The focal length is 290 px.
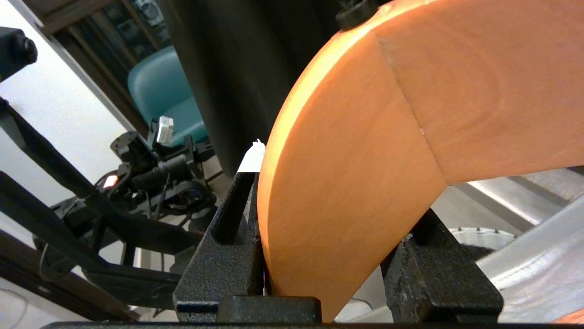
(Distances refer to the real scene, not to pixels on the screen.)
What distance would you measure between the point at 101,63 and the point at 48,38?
198 millimetres

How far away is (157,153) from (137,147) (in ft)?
0.139

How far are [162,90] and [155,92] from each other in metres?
0.033

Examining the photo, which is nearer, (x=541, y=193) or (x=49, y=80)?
(x=541, y=193)

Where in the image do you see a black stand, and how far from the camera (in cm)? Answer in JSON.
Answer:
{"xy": [151, 173], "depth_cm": 59.5}

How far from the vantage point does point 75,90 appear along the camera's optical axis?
4.260 feet

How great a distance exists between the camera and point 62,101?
1.291 m

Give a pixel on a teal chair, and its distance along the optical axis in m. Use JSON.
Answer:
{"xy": [168, 91], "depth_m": 1.383}

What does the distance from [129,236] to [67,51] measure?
1.350m

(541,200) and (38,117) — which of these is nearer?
(541,200)

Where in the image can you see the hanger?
(410, 114)

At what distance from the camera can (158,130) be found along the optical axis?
56.1 cm

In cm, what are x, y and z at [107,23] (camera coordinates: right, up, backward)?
(-82.7, 63.4, -130.6)

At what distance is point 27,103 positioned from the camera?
1237 mm

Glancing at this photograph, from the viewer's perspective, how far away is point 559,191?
2.406 ft

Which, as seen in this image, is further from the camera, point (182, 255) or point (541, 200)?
point (541, 200)

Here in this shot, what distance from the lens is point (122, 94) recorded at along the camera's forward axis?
1452 mm

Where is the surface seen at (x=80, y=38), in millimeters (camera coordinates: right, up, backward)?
(-935, 557, -1289)

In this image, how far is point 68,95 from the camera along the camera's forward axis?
129.3cm

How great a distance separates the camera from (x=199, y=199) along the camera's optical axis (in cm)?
65.7
